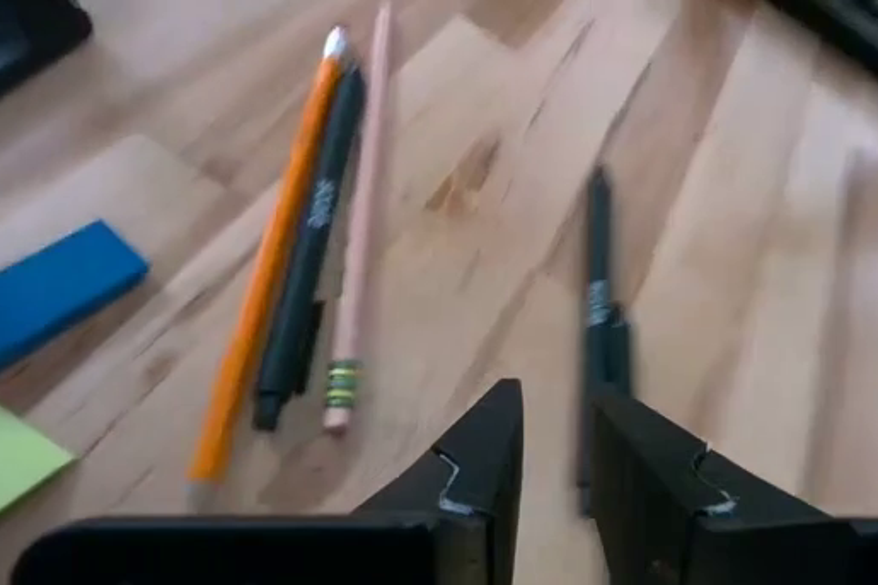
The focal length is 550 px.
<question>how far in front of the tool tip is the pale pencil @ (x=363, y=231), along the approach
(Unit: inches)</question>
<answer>3.5 inches</answer>
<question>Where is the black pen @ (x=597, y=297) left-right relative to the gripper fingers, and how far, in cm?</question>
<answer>2.1 centimetres to the right</answer>
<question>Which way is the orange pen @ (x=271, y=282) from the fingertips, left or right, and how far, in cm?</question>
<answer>8.3 centimetres to the left</answer>
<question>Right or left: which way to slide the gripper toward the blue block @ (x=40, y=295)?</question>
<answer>Left</answer>
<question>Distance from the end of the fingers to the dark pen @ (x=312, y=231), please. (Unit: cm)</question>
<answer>11.0 centimetres</answer>
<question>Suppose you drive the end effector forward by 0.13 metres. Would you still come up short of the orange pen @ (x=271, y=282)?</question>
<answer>No</answer>
